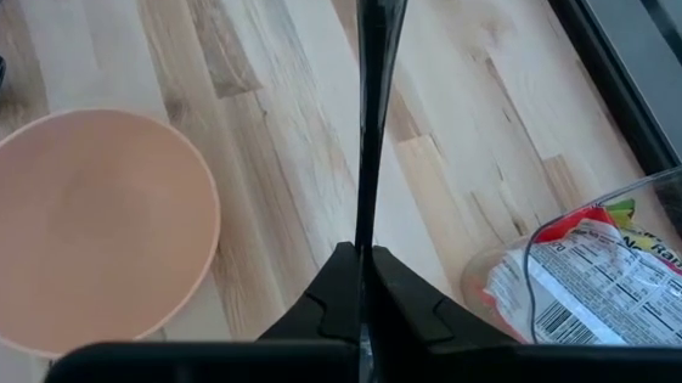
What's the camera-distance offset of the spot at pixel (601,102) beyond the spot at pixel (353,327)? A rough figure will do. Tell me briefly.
Roughly 34 centimetres.
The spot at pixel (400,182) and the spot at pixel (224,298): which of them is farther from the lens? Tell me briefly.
The spot at pixel (400,182) is the more distant one.
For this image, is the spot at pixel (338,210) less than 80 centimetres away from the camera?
yep
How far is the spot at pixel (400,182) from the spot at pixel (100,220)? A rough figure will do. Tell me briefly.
Somewhere around 24 centimetres.
